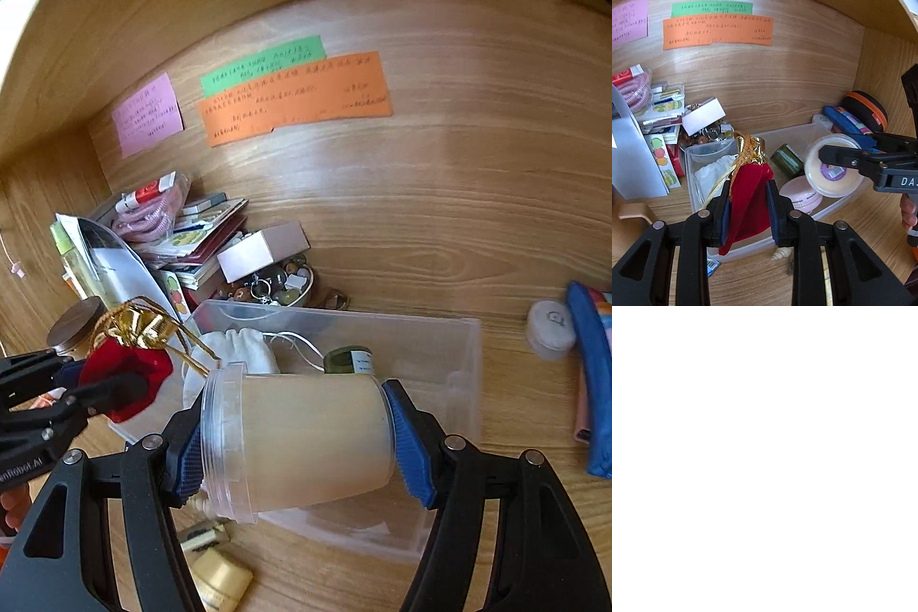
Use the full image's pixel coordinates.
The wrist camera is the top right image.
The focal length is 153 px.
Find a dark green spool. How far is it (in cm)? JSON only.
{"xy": [787, 160], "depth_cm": 24.8}
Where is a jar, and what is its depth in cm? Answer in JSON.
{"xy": [833, 170], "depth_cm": 14.4}
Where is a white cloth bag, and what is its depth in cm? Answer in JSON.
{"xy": [713, 172], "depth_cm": 20.1}
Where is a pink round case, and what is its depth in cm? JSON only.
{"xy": [800, 197], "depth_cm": 18.0}
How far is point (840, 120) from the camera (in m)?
0.357
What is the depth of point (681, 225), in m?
0.070
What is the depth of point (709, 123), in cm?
24.4
